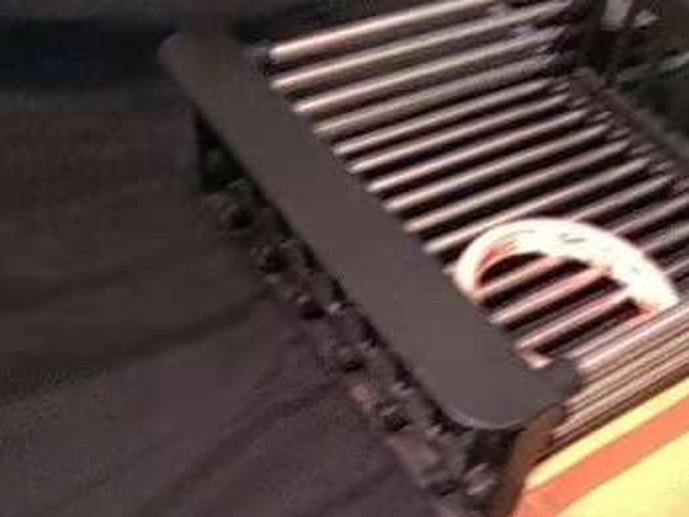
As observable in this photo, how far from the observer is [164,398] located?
12.04 inches

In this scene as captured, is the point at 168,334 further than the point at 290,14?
No

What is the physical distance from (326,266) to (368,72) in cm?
18.4

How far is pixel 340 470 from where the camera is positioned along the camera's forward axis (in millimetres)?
285

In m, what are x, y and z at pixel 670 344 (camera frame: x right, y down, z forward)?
(0.106, 0.028, 0.249)

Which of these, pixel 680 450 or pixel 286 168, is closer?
pixel 286 168

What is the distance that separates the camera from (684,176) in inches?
15.70

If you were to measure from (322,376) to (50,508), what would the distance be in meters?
0.111

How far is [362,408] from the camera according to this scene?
0.991 feet

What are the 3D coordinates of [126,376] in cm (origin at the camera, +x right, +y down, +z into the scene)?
(-8.6, 4.7, 31.3)

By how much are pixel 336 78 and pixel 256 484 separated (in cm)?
19.0

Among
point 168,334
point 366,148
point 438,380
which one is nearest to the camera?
point 438,380

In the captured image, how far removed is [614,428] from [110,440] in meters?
0.181

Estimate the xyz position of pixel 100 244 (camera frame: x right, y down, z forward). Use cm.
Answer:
(-11.1, -0.6, 36.7)

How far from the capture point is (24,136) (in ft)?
1.388

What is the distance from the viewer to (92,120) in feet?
1.425

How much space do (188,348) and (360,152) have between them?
142mm

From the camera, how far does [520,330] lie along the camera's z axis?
0.333m

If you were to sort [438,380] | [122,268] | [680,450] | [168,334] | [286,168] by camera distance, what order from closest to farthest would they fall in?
[438,380] → [286,168] → [680,450] → [168,334] → [122,268]

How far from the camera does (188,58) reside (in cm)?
31.7

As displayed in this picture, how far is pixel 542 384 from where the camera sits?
208 mm

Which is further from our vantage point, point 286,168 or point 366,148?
point 366,148

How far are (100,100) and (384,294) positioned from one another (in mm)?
279
